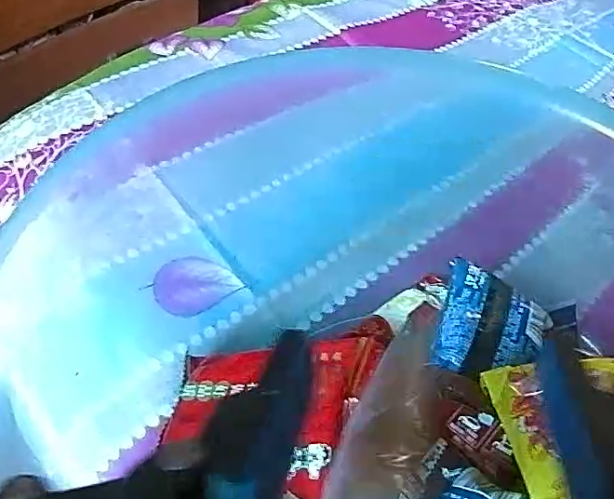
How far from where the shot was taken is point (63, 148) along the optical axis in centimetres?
35.6

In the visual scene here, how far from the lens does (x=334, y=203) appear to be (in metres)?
0.355

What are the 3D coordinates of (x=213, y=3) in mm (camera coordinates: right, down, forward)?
(-268, -631, 1395)

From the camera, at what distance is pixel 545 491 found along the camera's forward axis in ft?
0.612

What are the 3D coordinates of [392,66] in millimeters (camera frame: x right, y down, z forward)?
(39, -86, 259)

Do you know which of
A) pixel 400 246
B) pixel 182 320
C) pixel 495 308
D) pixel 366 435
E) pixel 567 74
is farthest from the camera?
pixel 567 74

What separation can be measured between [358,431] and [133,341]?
0.432 ft

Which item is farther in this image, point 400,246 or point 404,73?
point 400,246

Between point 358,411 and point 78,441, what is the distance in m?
0.138

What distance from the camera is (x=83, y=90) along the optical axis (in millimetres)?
402

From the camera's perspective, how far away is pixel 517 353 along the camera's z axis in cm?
24.0

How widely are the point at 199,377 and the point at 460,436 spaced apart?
10.8cm

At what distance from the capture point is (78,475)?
23.9 centimetres

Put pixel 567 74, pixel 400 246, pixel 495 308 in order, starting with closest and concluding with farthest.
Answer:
pixel 495 308, pixel 400 246, pixel 567 74

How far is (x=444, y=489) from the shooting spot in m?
0.194

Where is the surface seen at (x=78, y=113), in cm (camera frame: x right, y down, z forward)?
(-16.8, -9.2, 38.2)

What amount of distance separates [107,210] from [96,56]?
0.850 m

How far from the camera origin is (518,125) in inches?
10.79

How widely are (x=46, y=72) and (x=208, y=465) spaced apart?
107.9 centimetres

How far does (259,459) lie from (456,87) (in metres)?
0.227

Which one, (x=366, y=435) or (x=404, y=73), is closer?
(x=366, y=435)

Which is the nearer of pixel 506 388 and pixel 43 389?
pixel 506 388

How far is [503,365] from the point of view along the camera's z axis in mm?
234
